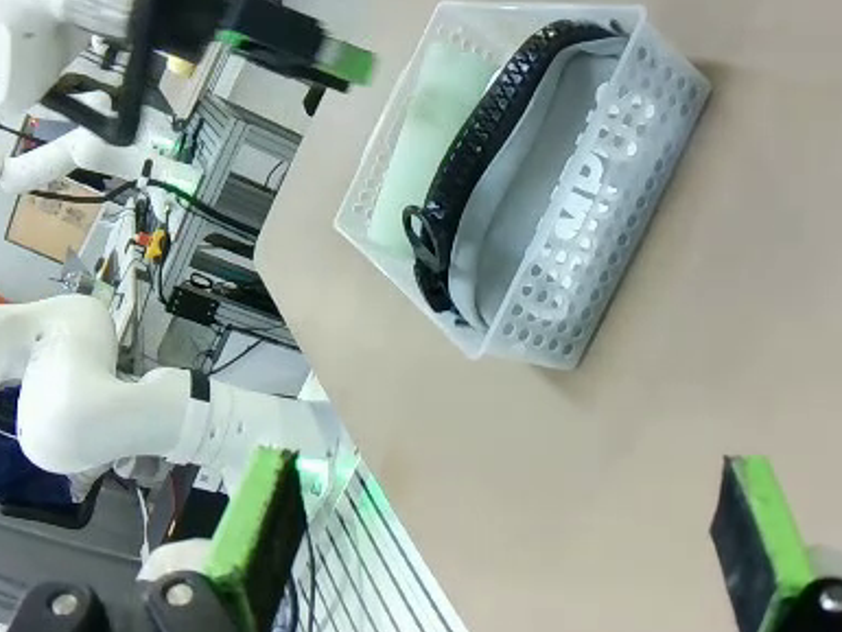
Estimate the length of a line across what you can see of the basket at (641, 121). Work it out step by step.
True size ≈ 21.3 cm
Edges: (436, 325), (597, 4)
Size in the image = sqrt((597 - 436)^2 + (325 - 4)^2) = 359 px
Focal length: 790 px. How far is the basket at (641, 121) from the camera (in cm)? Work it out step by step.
Depth = focal length * true size / size in the image = 790 * 21.3 / 359 = 46.9 cm
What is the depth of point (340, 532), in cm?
88.1
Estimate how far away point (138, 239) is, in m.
2.413
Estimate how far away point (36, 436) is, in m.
0.760
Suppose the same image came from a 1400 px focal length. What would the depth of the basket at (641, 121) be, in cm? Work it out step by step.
Depth = focal length * true size / size in the image = 1400 * 21.3 / 359 = 83.1 cm
